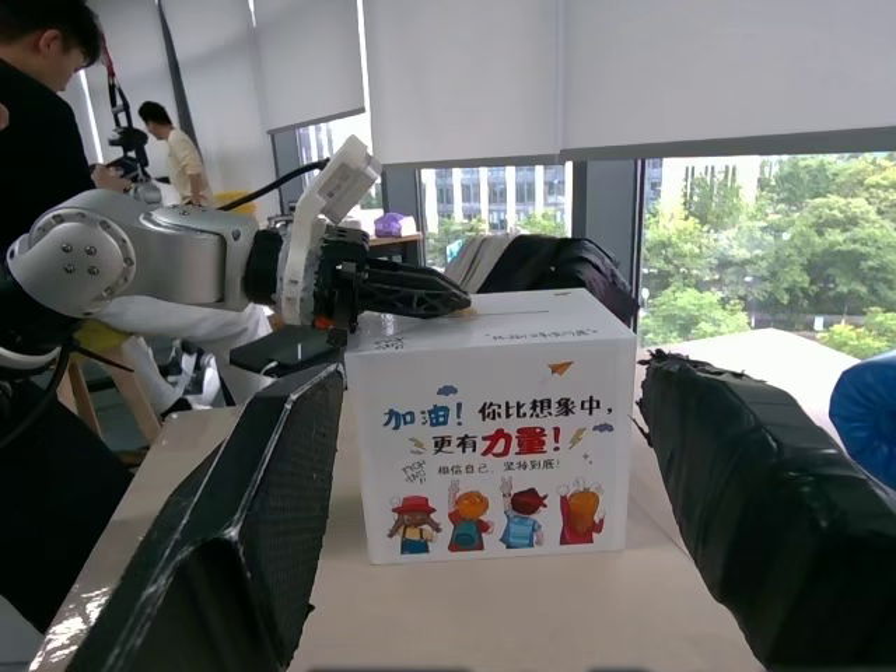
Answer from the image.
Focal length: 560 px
The span of the box from edge to edge is 157 mm.
